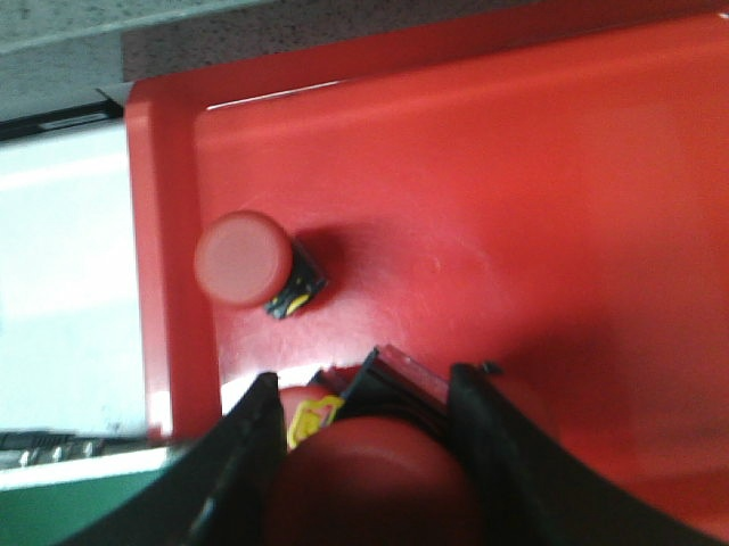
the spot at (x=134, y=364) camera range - 28.7 centimeters.
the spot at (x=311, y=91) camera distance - 29.5 centimeters.
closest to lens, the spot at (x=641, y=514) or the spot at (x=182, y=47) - The spot at (x=641, y=514).
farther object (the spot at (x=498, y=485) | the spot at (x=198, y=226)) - The spot at (x=198, y=226).
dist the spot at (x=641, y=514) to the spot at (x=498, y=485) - 2.3 centimeters.
